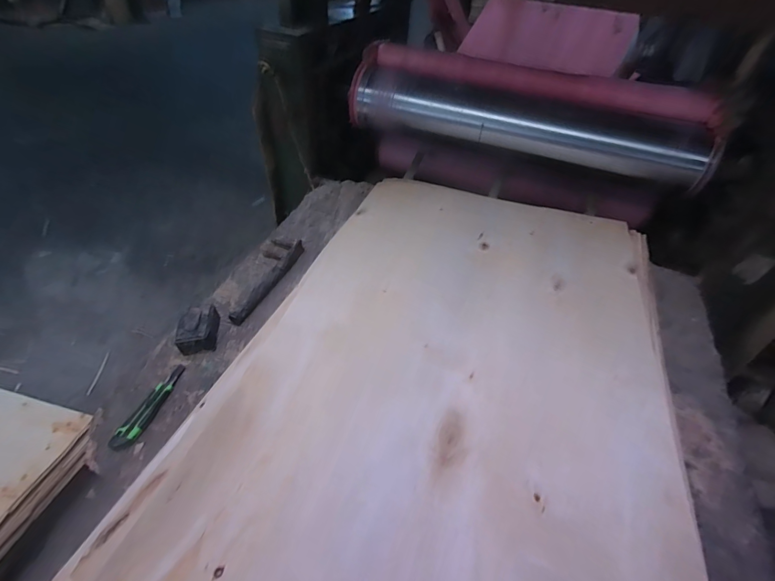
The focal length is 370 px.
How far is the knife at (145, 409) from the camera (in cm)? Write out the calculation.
Edge pixels: (185, 367), (111, 449)
Physical span parallel to the image plane ≈ 22.4 cm
Apparent span = √((185 - 111)² + (449 - 367)²) = 110 px
Depth = focal length × physical span / apparent span = 370 × 22.4 / 110 = 75.3 cm
